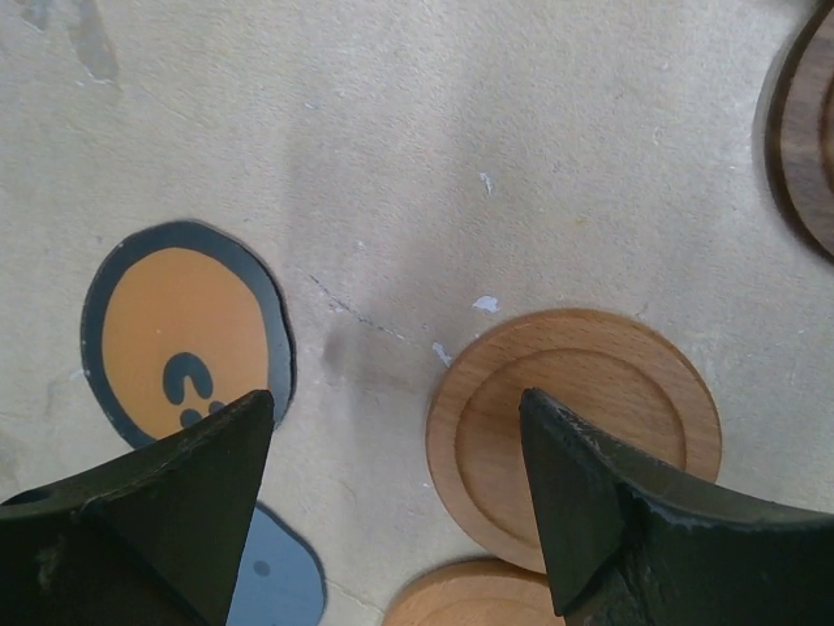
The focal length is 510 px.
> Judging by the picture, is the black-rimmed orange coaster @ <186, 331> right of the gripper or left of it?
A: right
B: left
B
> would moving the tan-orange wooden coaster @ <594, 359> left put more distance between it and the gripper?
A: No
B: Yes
A
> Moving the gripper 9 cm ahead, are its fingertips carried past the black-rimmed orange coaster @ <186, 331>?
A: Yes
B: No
A
